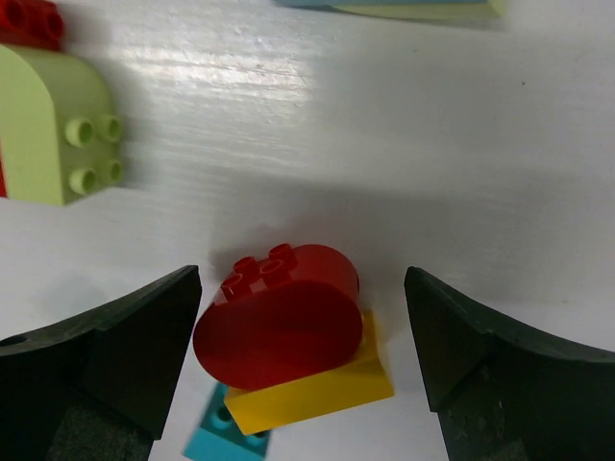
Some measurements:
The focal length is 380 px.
**Question:** With pixel x growing to the right, is the x of the yellow-green brick seen at <61, 127> minus the x of the red lego seen at <282, 322> positive or negative?
**Answer:** negative

**Question:** After turning the image 90 degrees counterclockwise, is the yellow-green brick seen at <61, 127> below or above the red lego seen at <282, 322>?
**Answer:** below

